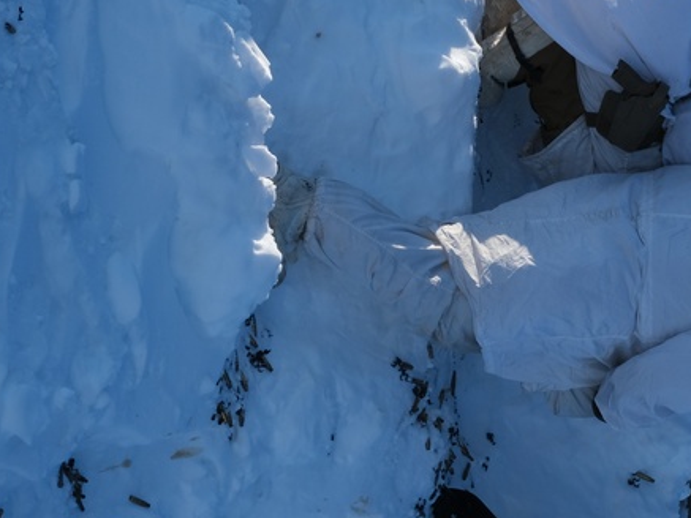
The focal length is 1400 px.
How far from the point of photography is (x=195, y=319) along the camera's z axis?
170 inches

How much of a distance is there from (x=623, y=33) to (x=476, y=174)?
3.87 feet

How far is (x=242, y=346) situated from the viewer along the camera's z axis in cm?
472

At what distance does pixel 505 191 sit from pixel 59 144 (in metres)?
2.38

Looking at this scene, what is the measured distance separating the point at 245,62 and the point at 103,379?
1124 mm

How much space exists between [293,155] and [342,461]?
111cm

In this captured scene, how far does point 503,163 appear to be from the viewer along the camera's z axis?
5913 mm

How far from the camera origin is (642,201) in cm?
490

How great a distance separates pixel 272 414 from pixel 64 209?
112 centimetres

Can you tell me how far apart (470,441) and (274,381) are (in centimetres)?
125

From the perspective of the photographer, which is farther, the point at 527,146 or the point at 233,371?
the point at 527,146

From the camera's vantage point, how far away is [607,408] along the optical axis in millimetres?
5066

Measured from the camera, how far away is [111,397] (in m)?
3.98

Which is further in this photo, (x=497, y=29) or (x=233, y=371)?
(x=497, y=29)

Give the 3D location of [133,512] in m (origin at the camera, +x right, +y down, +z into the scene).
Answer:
(-0.65, 0.78, 4.25)

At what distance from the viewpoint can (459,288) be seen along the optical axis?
5.03 meters

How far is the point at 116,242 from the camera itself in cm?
413

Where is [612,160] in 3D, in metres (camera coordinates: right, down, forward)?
(0.99, -0.37, 5.24)

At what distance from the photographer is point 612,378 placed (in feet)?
16.5

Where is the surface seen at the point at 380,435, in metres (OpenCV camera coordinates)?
(0.12, 0.62, 4.94)
